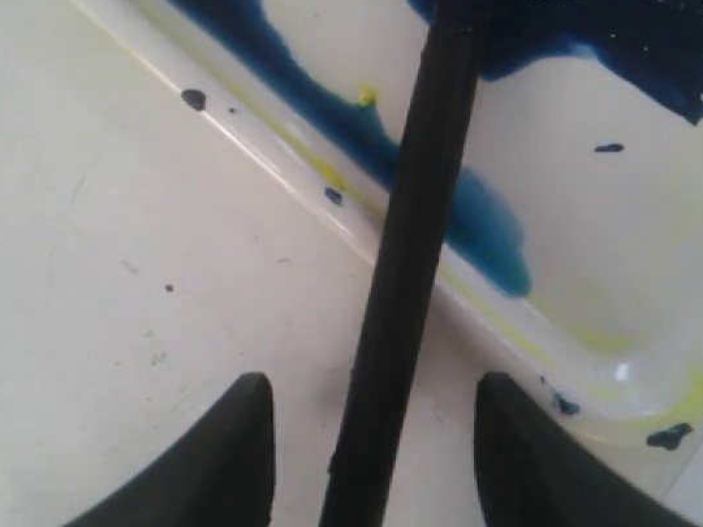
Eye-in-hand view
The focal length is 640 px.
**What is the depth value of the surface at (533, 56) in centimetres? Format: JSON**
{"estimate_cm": 15.4}

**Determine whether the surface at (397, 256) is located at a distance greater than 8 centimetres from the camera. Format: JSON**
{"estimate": true}

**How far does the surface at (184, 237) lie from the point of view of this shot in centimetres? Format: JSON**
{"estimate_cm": 13.9}

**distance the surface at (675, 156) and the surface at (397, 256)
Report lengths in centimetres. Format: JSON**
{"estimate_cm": 8.0}

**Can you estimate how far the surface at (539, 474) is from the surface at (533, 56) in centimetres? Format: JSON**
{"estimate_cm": 10.7}

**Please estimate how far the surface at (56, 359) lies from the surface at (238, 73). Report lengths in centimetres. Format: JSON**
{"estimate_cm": 7.0}

